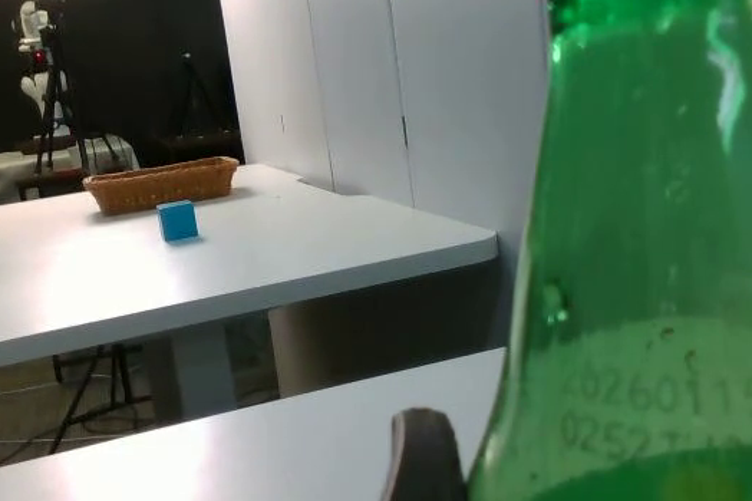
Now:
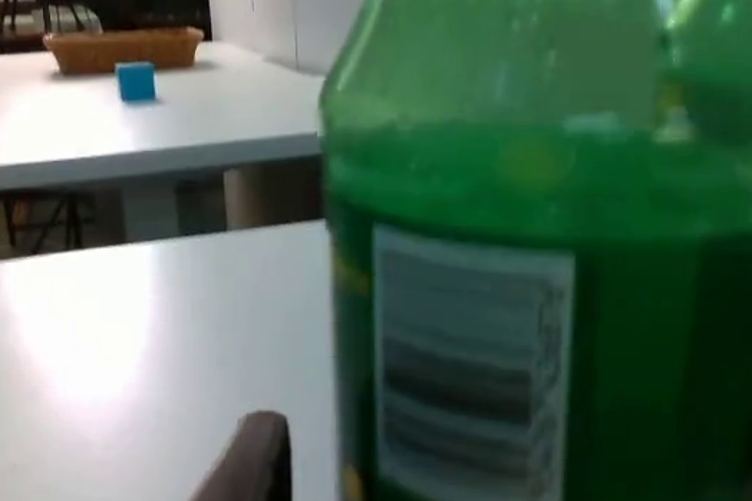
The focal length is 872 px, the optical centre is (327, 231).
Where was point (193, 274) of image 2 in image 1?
[258, 457]
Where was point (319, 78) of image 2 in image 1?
[359, 199]
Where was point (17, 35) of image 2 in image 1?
[55, 171]
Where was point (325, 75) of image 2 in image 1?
[362, 193]
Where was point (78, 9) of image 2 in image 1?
[111, 140]
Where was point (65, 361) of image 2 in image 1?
out of view
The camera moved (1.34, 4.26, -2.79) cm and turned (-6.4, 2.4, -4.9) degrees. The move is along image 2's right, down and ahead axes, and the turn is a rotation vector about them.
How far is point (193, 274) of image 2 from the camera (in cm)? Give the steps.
Same point in image 1: (258, 457)
Lens distortion: small
Corrected for the turn = (258, 457) rotated by (6.4, -2.4, 4.9) degrees = (208, 348)
Parallax in y = 348 − 274 = 74 px
Pixels from centre = 348 − 231 = 117 px
Depth = (focal length × move down − pixels from centre × move ahead) / parallax = (872 × 4.26 − 117 × (-2.79)) / 74 = (3714.72 − (-326.43)) / 74 = 4041.15 / 74 = 54.6 cm
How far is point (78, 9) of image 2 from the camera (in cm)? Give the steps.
Same point in image 1: (111, 140)
Lens distortion: small
Corrected for the turn = (111, 140) rotated by (6.4, -2.4, 4.9) degrees = (80, 18)
Parallax in y = 18 − 9 = 9 px, too small to triangulate
Depth by eye ≈ 430.5 cm
